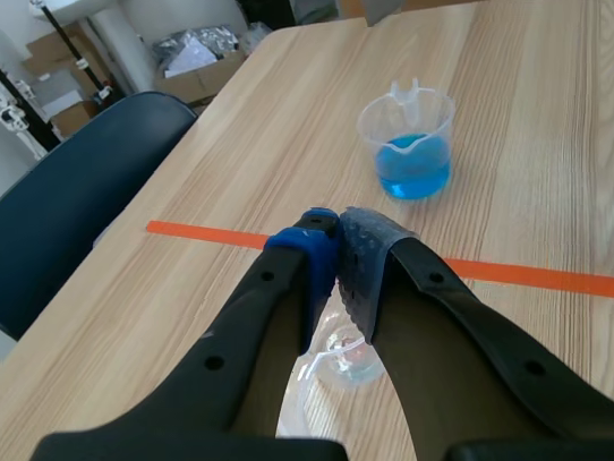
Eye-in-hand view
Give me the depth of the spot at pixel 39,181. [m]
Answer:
Approximately 0.630 m
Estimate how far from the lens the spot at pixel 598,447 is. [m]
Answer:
Approximately 0.046 m
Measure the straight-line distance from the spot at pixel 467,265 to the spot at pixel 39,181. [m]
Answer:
Approximately 0.586 m
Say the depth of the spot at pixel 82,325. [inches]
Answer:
Approximately 19.4 in
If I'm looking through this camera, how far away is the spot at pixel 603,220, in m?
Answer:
Approximately 0.396 m
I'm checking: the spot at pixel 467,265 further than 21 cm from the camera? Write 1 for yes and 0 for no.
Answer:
1
